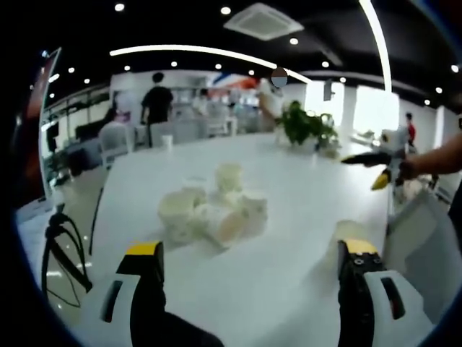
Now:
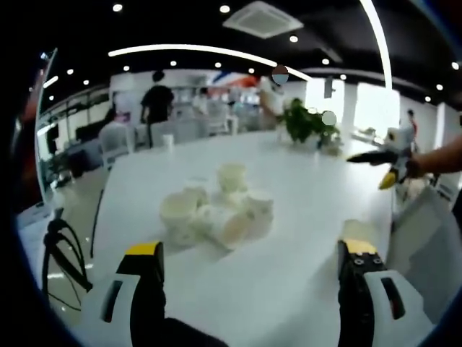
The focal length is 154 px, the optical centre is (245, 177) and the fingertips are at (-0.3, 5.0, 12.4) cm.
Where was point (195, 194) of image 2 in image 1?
[194, 193]
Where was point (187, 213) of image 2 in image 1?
[184, 212]
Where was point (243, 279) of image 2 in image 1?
[238, 276]
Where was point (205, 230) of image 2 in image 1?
[202, 228]
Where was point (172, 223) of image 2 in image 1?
[171, 221]
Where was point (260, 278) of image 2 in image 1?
[254, 275]
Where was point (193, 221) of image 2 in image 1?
[191, 219]
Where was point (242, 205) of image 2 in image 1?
[238, 204]
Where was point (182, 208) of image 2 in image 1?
[180, 207]
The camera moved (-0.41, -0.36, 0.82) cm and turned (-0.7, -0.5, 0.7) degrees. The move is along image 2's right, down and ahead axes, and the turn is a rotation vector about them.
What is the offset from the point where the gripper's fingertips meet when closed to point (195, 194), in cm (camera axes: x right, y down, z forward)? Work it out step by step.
Same point in image 1: (194, 193)
Lens distortion: small
With the camera's turn undone = (194, 193) rotated by (0.7, 0.5, -0.7) degrees = (196, 192)
Shift in y = 192 − 194 = -2 px, too small to triangulate
Depth by eye ≈ 29.4 cm
Right of the camera ≈ -9.9 cm
Down from the camera ≈ 3.2 cm
From the fingertips = (right, down, depth) − fingertips = (-9.9, 3.2, 29.4) − (-0.3, 5.0, 12.4) = (-9.6, -1.8, 17.0) cm
Would closing now pinch that exact spot? no
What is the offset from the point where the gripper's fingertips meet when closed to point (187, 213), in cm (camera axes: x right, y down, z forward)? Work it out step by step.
Same point in image 1: (184, 212)
Lens distortion: small
With the camera's turn undone = (184, 212) rotated by (0.7, 0.5, -0.7) degrees = (186, 211)
Shift in y = 211 − 213 = -2 px, too small to triangulate
Depth by eye ≈ 22.2 cm
Right of the camera ≈ -9.0 cm
Down from the camera ≈ 5.5 cm
From the fingertips = (right, down, depth) − fingertips = (-9.0, 5.5, 22.2) − (-0.3, 5.0, 12.4) = (-8.7, 0.5, 9.8) cm
Would closing now pinch that exact spot? no
